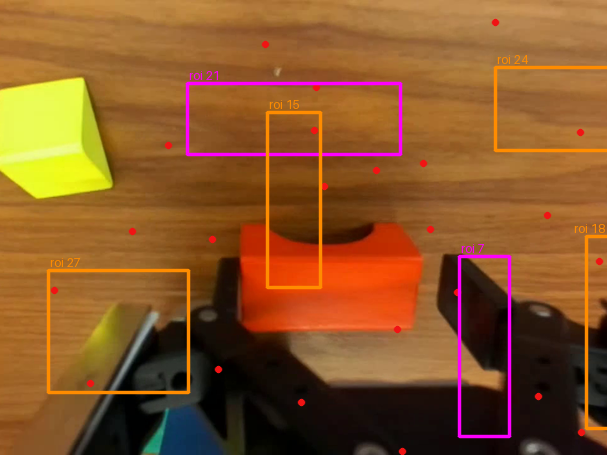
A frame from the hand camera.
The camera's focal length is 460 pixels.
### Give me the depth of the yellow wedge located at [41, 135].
0.140 m

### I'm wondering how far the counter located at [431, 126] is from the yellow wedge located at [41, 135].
0.129 m

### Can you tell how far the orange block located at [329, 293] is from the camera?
0.155 m

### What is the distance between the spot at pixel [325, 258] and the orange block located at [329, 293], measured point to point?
0.012 m

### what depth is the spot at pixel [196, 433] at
0.147 m

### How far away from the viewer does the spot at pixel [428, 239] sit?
0.181 m

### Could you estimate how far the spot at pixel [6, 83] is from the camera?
0.148 m

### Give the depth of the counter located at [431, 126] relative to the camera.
0.165 m

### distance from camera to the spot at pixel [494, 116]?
0.166 m

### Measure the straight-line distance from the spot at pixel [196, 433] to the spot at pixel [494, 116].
0.146 m

